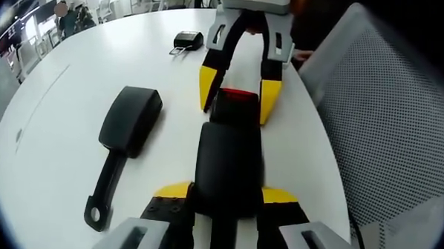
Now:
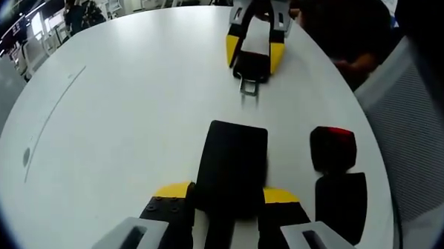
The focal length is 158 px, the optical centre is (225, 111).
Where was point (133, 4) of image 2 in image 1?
[123, 9]
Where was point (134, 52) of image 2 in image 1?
[106, 49]
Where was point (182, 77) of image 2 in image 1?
[131, 63]
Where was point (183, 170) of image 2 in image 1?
hidden
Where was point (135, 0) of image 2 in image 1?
[125, 5]
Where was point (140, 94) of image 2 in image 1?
[101, 77]
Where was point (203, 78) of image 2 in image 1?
[145, 62]
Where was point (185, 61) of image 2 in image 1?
[138, 52]
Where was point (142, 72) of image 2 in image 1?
[107, 62]
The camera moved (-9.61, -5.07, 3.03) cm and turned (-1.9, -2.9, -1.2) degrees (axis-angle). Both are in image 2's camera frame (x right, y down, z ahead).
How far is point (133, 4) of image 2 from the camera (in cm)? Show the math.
Same point in image 1: (123, 9)
Lens distortion: too large to triangulate
Depth ≈ 301.4 cm
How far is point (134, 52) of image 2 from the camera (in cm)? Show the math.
Same point in image 1: (106, 49)
Lens distortion: too large to triangulate
Depth ≈ 27.2 cm
